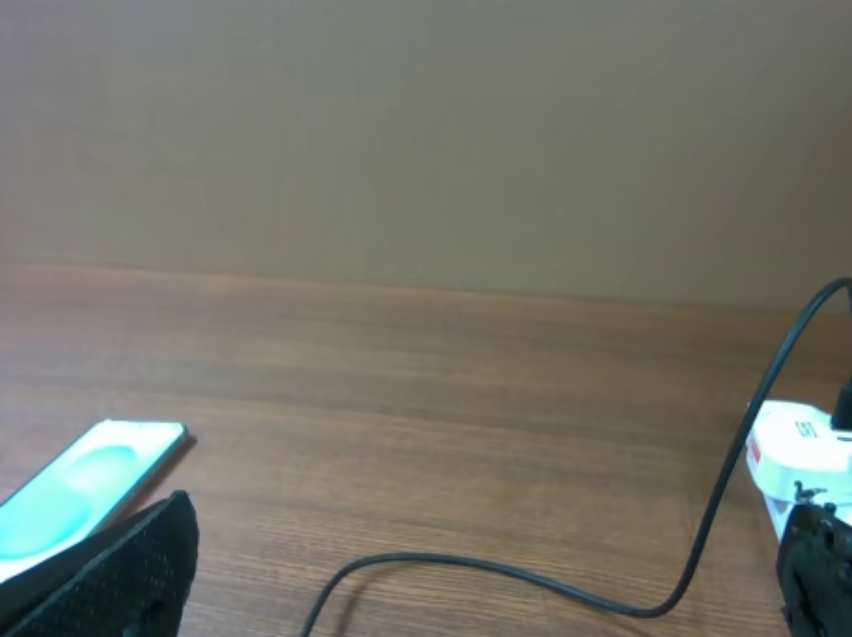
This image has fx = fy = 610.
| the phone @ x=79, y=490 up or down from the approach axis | down |
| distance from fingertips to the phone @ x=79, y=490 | 364 millimeters |
